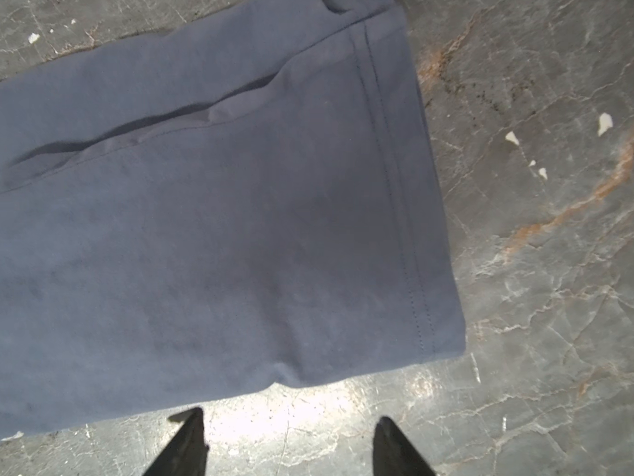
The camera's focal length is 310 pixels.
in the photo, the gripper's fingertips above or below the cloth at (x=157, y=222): Below
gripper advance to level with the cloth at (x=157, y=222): 10.6 centimeters
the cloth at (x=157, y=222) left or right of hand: Left
